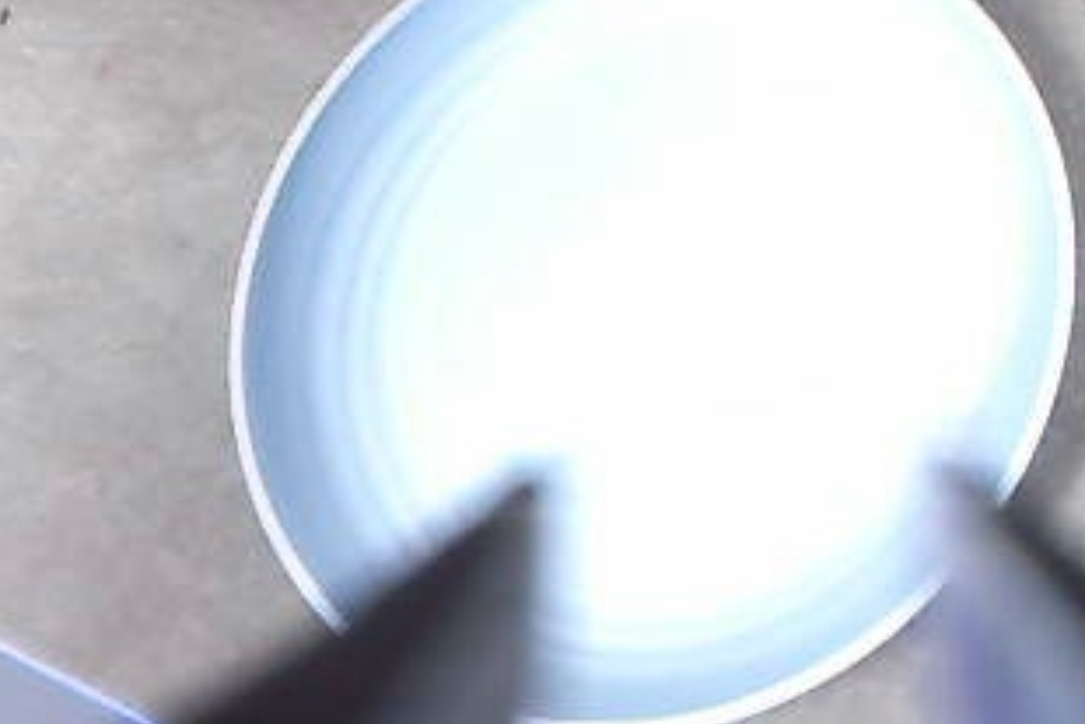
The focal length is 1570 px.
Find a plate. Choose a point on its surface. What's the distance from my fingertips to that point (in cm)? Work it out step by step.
Where the fingertips would meet: at (758, 566), depth ≈ 12.3 cm
Plate: at (673, 225), depth ≈ 38.3 cm
Forward = object depth - fingertip depth = 38.3 - 12.3 = 26.0 cm
Right of the fingertips ≈ -1.8 cm
Down from the fingertips ≈ -2.0 cm
Total distance = √(forward² + right² + down²) = √(26.0² + (-1.8)² + (-2.0)²) = 26.1 cm
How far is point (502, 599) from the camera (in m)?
0.10
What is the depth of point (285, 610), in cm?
37.6
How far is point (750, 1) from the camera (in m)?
0.40
